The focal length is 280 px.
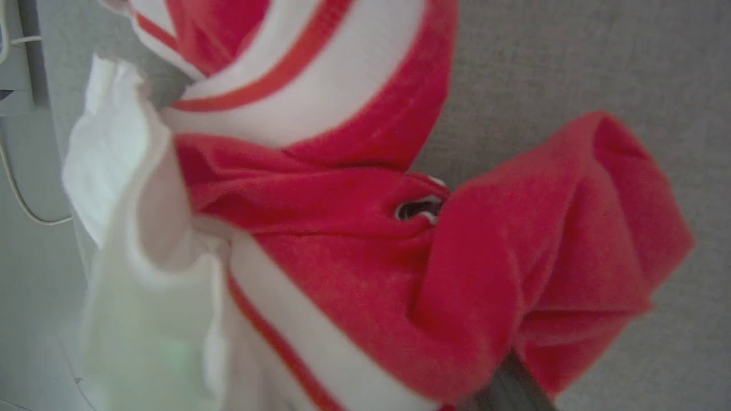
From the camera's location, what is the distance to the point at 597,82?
0.09 meters

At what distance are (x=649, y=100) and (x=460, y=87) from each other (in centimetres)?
6.5

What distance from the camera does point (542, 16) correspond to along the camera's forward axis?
9.0cm

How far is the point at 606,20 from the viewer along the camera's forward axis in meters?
0.09

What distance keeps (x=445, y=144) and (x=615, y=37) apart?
6.5 cm

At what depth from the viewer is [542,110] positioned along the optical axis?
0.315 feet

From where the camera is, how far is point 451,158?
103 millimetres

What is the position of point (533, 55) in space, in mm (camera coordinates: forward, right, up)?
(93, 57, 48)

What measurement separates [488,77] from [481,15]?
0.81 inches

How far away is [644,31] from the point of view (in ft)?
0.28

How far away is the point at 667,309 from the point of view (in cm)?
10.9

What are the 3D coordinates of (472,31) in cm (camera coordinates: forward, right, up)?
(9.3, 3.7, 5.7)

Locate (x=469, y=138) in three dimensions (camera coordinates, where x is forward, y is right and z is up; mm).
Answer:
(101, 38, 22)

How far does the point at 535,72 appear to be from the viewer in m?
0.09

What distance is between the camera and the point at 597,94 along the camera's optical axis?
93mm
